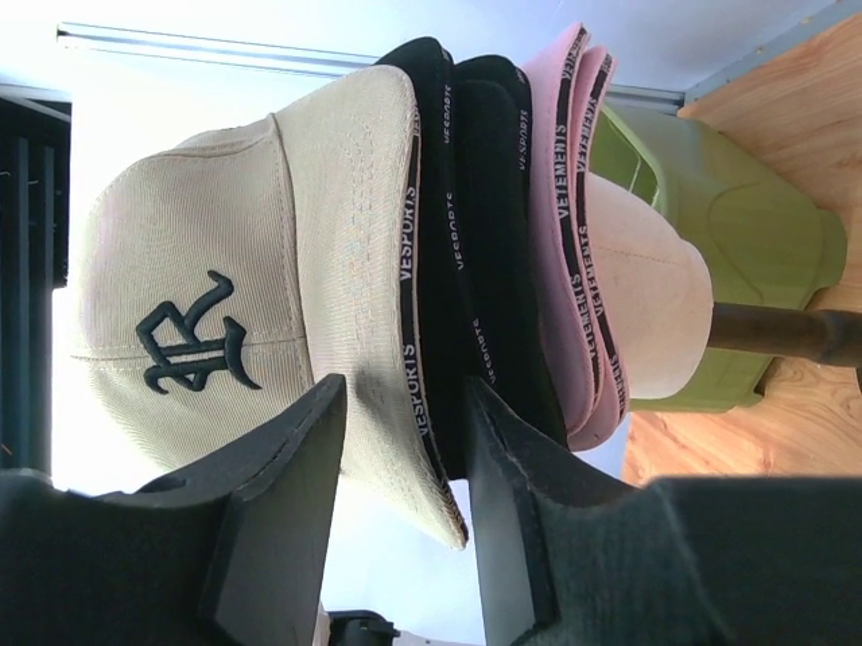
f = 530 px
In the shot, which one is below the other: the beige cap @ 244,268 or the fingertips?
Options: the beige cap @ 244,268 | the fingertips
the fingertips
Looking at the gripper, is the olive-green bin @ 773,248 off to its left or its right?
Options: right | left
right
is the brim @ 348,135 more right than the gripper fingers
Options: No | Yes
No
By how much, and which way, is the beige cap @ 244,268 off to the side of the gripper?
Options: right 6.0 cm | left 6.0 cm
left 6.0 cm
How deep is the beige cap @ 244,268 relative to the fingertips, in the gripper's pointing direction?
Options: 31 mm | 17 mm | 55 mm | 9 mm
55 mm
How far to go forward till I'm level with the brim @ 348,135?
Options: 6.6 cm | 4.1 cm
6.6 cm
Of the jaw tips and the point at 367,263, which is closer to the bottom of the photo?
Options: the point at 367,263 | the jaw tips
the jaw tips
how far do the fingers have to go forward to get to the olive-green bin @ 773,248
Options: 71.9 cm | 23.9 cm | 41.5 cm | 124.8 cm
23.9 cm
